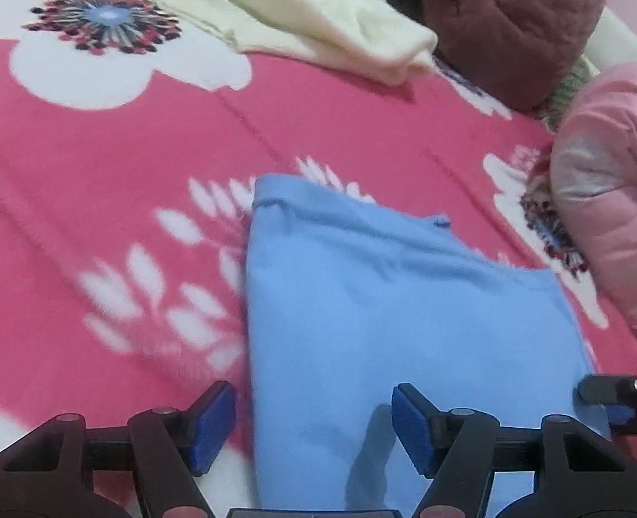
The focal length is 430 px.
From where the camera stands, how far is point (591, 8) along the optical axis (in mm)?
609

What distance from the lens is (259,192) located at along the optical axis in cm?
18.7

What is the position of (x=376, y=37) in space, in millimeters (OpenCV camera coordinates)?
(58, -224, 395)

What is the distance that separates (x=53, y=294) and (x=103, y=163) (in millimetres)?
73

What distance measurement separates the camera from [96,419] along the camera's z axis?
0.378 feet

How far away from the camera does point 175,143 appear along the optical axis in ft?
0.693

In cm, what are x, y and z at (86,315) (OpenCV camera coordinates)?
(-8.0, 1.9, 13.4)

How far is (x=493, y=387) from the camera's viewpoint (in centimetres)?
19.3

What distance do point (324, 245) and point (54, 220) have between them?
0.382ft

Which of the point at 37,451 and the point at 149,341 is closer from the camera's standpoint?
the point at 37,451

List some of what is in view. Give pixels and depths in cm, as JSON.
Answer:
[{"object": "folded blue garment", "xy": [388, 326], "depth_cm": 18.8}]

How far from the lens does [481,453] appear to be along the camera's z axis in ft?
0.251

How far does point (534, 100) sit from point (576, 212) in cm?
50.3

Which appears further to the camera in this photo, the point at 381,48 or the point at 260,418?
the point at 381,48

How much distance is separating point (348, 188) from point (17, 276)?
0.192 meters

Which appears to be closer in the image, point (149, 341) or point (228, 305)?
point (149, 341)

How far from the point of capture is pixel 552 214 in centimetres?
47.7

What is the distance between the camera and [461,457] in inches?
2.95
